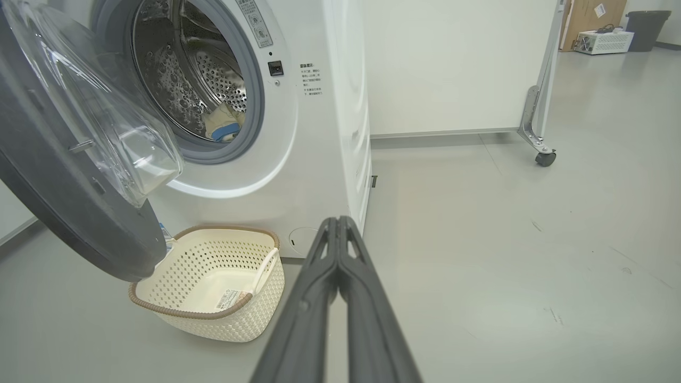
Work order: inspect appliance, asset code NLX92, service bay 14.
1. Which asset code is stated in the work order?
Asset code NLX92
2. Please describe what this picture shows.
A two-fingered gripper points towards a white front-loading washing machine and a cream basket on a pale grey floor.
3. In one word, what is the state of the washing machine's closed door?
Open
4. Quick check: how far is the black caster near (546, 158) from the spot at (360, 79) in inches?
28.6 inches
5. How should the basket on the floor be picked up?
Grip it by the rim
